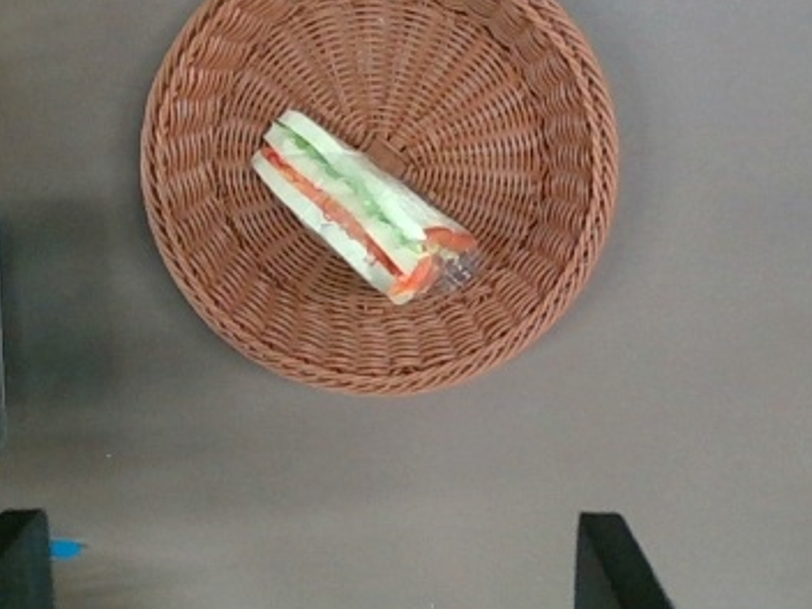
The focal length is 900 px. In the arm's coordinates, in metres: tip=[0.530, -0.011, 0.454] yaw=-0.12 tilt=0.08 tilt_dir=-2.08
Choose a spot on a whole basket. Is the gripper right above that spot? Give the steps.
Whole basket: pixel (409, 38)
Where the gripper would land: (381, 179)
Error right in the picture ≈ 0.017 m
Error up in the picture ≈ 0.080 m
Picture right, in the arm's axes = (cos(yaw), sin(yaw)) = (cos(-0.12), sin(-0.12)) = (0.993, -0.120)
Picture up, in the arm's axes = (-sin(yaw), cos(yaw)) = (0.120, 0.993)
Move = error right × picture right + error up × picture up = 0.017 × (0.993, -0.120) + 0.080 × (0.120, 0.993) = (0.026, 0.077) m
Target = tip + move = (0.530, -0.011) + (0.026, 0.077) = (0.556, 0.066) m
Distance to move = √(0.026² + 0.077²) = 0.081 m
Lined up (within 0.02 m)? 0.081 ≥ 0.02, so no
